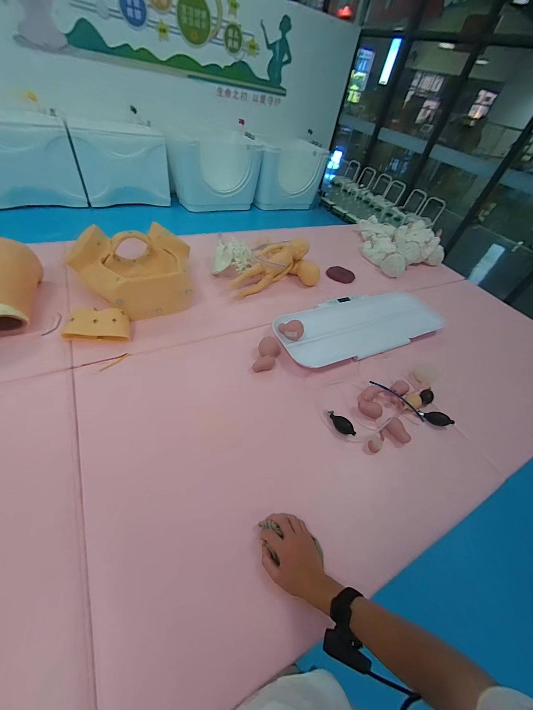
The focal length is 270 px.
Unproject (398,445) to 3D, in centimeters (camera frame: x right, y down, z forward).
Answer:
(37.6, 26.0, 76.7)

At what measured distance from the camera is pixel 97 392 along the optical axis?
717mm

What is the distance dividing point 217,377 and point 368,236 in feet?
4.388

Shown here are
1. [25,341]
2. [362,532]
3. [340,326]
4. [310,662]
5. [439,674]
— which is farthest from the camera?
[340,326]

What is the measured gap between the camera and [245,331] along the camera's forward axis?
3.310 feet

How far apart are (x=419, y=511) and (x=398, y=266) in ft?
3.722

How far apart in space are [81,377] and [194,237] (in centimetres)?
101.4

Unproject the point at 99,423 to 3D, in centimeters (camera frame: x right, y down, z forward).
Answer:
(-41.9, 17.2, 67.1)

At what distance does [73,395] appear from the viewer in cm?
70.3

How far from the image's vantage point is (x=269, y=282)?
118.2 centimetres

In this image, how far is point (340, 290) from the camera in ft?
4.017

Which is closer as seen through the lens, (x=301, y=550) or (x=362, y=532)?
(x=301, y=550)

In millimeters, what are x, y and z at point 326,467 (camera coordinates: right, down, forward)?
(166, 312, 746)

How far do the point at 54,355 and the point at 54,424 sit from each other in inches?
9.27

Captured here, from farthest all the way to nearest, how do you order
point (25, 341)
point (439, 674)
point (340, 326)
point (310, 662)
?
point (340, 326)
point (25, 341)
point (310, 662)
point (439, 674)

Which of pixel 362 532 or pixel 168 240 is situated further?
pixel 168 240

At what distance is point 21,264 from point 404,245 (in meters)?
1.717

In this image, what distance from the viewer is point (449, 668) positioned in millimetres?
324

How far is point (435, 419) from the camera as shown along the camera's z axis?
841 millimetres

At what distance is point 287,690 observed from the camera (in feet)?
1.240

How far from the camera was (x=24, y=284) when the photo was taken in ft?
2.838

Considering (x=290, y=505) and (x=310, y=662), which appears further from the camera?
(x=290, y=505)

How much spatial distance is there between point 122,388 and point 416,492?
84.2 cm
